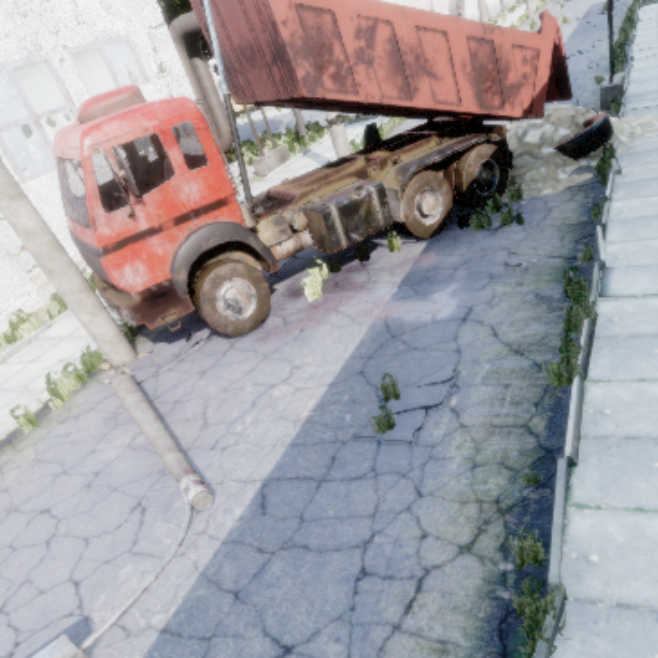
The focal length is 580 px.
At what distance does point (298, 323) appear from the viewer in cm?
1042

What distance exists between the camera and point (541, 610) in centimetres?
399

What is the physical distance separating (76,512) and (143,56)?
55.4 ft

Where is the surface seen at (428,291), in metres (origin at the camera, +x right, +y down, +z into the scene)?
(1.75, -0.59, 9.99)

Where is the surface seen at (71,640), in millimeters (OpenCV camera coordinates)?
(-2273, 2792, 5037)

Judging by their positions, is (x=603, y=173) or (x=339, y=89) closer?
(x=339, y=89)

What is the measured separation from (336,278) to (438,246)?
214 centimetres

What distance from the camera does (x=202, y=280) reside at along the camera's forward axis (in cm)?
1009

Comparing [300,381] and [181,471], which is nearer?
[181,471]

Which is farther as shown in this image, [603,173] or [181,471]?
[603,173]

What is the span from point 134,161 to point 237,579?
28.8ft

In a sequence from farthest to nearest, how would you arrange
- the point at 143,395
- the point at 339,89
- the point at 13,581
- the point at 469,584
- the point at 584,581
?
the point at 339,89 → the point at 143,395 → the point at 13,581 → the point at 469,584 → the point at 584,581

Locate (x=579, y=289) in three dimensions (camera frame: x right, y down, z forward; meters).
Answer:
(3.56, -0.53, 7.98)

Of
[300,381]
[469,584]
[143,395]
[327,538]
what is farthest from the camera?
[143,395]

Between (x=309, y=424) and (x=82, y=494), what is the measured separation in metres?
3.11

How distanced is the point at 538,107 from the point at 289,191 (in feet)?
18.0

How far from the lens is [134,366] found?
35.3ft

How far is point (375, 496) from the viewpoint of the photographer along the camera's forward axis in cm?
589

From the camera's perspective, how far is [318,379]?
8.47m

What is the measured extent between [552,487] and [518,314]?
3626 mm

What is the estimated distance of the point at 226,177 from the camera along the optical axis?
32.0 ft

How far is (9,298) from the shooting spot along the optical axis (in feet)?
51.1

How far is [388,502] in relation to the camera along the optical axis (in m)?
5.76
